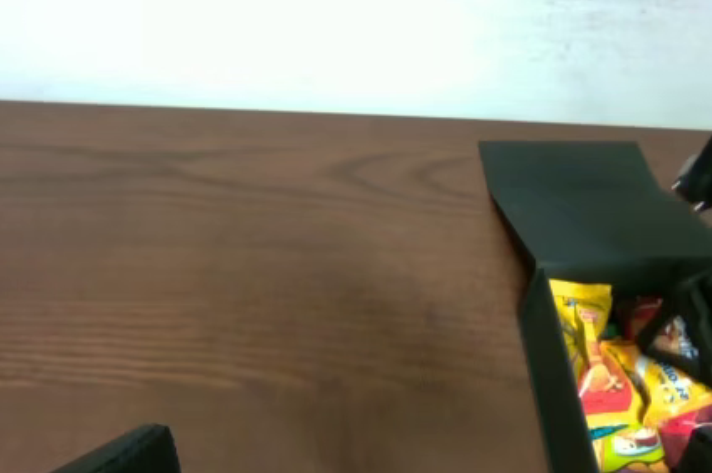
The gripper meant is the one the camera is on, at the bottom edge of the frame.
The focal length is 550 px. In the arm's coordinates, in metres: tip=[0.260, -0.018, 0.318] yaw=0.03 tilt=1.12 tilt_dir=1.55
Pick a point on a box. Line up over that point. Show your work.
Box: at (600, 228)
Going straight down, the gripper lands: below the picture
Gap right in the picture: about 0.190 m
Gap up in the picture: about 0.304 m
Picture right, in the arm's axes = (cos(yaw), sin(yaw)) = (cos(0.03), sin(0.03)) = (1.000, 0.030)
Picture up, in the arm's axes = (-sin(yaw), cos(yaw)) = (-0.030, 1.000)
Move = gap right * picture right + gap up * picture up = 0.190 * (1.000, 0.030) + 0.304 * (-0.030, 1.000) = (0.181, 0.310) m
Goal = tip + move = (0.260, -0.018) + (0.181, 0.310) = (0.441, 0.292) m
Distance to move = sqrt(0.181^2 + 0.310^2) = 0.359 m
Already lined up (within 0.02 m)? 0.359 >= 0.02, so no
